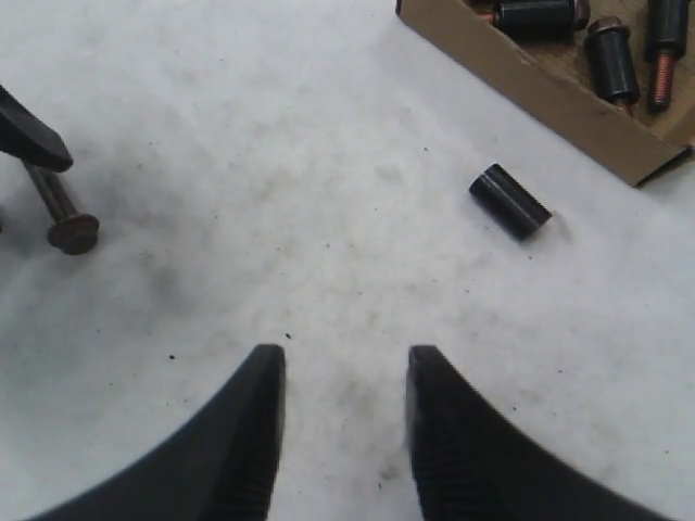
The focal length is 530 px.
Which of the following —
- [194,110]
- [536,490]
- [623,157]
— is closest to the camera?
[536,490]

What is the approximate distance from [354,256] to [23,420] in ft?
0.495

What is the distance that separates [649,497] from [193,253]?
0.211 meters

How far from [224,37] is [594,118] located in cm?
18.3

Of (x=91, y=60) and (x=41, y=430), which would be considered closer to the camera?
(x=41, y=430)

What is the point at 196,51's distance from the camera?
272mm

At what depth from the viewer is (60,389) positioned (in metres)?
0.220

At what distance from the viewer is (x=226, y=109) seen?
0.859 feet

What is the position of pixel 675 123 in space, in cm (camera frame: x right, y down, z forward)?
(15.8, -5.5, 25.7)

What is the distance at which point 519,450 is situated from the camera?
0.251 ft

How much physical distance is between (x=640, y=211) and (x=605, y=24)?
0.299 ft

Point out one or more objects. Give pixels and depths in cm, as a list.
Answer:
- sleeve (510, 202): 23.1 cm
- box (521, 81): 24.4 cm

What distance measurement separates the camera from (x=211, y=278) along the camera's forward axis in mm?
235

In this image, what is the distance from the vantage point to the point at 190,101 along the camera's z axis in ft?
0.863

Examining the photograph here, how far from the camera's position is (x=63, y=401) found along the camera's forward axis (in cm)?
21.9

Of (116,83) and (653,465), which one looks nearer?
(653,465)

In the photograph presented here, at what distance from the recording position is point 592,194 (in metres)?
0.248

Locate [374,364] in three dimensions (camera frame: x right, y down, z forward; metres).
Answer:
(0.012, 0.053, 0.224)
